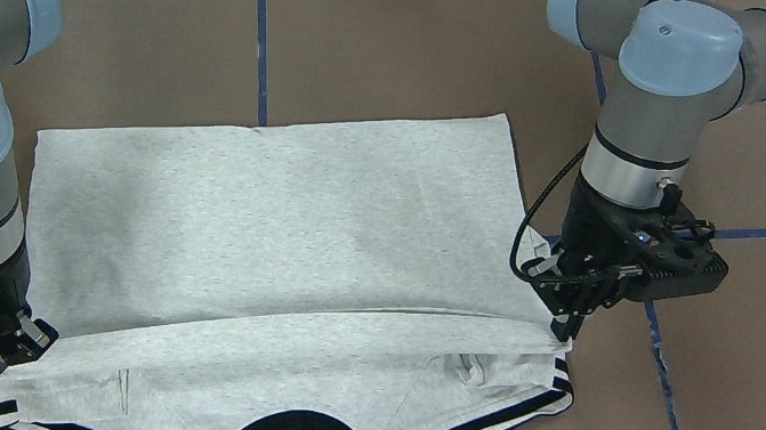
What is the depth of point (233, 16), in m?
0.959
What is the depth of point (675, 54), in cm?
55.1
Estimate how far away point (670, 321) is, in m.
0.820
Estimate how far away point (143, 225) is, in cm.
82.9
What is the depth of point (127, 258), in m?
0.811
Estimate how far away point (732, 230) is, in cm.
88.3
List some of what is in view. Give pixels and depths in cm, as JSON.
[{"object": "grey cartoon print t-shirt", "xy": [207, 295], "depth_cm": 80.4}]
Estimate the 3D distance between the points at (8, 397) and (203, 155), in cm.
30.4
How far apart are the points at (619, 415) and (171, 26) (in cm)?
64.8
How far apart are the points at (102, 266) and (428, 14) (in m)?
0.485
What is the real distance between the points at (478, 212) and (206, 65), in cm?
35.4
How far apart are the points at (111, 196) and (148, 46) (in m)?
0.197
